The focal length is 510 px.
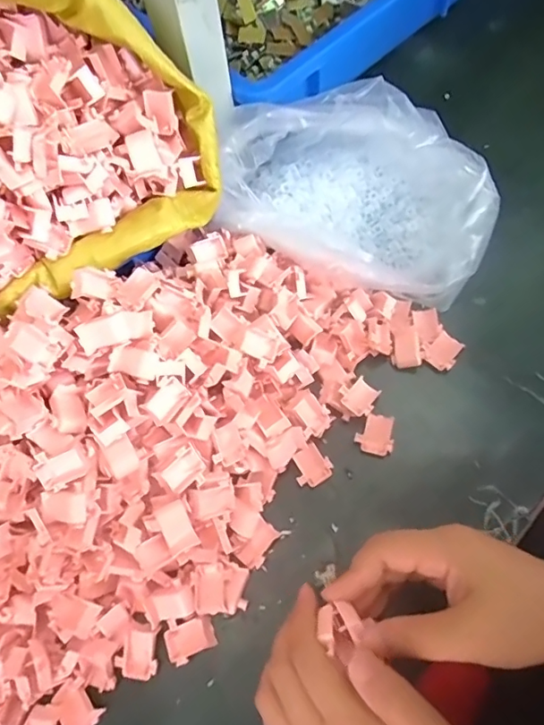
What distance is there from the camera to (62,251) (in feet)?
1.166

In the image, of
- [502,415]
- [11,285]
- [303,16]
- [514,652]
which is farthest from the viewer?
[303,16]

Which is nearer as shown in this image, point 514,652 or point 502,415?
point 514,652

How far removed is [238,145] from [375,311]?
186 mm

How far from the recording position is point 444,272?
1.369ft

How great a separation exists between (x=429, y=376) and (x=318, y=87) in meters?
0.300

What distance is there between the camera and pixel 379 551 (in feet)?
0.961

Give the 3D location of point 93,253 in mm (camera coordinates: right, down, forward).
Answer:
(-130, -79, 367)

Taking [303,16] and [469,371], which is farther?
[303,16]

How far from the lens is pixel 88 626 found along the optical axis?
337 mm

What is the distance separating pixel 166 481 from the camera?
0.353 meters

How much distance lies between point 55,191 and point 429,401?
1.045 ft

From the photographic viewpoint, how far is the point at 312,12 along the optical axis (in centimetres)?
55.0

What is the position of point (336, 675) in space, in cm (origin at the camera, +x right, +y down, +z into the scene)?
(3.5, 16.8, 27.2)

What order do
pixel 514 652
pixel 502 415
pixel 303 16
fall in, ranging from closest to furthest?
pixel 514 652
pixel 502 415
pixel 303 16

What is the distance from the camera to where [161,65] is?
1.145ft

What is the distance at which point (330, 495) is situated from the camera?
38.7 centimetres

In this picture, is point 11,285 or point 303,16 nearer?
point 11,285

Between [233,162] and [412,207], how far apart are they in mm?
169

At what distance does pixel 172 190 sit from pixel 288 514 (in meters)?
0.260

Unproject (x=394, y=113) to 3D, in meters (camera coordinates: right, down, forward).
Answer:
(0.101, -0.206, 0.419)

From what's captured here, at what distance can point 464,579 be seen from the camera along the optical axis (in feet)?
0.897

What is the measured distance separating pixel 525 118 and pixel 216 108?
1.298 feet
